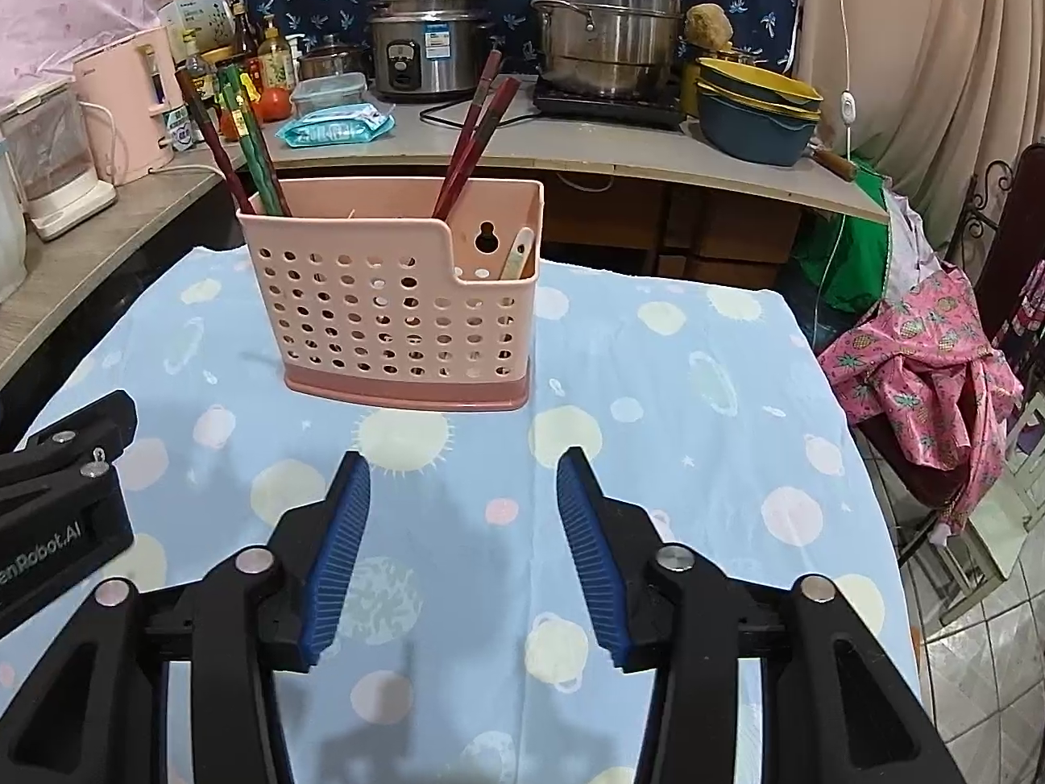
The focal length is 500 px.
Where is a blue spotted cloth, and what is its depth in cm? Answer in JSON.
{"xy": [462, 714], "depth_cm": 19.1}
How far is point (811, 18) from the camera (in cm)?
73.0
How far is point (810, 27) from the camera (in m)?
0.746
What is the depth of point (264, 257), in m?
0.297
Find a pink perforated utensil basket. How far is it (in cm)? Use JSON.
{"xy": [390, 306], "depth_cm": 30.1}
